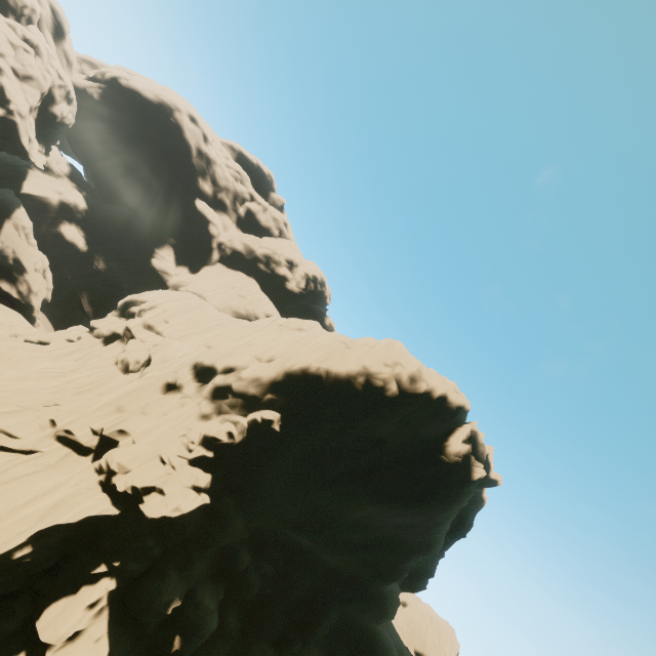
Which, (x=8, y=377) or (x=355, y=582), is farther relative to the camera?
(x=355, y=582)

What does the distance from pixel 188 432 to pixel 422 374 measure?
16258mm

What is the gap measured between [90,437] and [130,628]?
9.63m

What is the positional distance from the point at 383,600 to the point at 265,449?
1716cm

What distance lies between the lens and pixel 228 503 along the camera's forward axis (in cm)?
1955

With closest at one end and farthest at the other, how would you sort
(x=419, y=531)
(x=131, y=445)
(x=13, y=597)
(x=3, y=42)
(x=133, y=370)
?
(x=13, y=597), (x=131, y=445), (x=419, y=531), (x=133, y=370), (x=3, y=42)

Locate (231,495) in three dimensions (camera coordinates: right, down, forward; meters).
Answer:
(-5.88, 10.18, 19.92)

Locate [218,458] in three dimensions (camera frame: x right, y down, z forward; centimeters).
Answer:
(-659, 789, 1980)

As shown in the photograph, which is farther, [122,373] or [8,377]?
[122,373]

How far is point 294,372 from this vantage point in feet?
69.7

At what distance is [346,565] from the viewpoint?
25.7 meters

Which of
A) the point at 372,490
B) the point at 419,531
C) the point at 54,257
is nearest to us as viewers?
the point at 372,490

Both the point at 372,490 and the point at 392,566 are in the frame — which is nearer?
the point at 372,490

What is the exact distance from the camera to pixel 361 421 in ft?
73.5

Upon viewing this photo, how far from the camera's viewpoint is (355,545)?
79.3 ft

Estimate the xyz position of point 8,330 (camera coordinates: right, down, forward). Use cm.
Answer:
(-3331, 27, 3422)

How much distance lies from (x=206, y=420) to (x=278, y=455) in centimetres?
561

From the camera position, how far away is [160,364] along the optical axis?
86.6ft

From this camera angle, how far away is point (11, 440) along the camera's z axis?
54.0ft

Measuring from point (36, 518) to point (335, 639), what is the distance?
24512 millimetres

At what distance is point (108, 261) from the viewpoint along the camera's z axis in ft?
253

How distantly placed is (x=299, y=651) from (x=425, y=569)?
18893 millimetres

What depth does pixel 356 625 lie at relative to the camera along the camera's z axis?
27.5 m
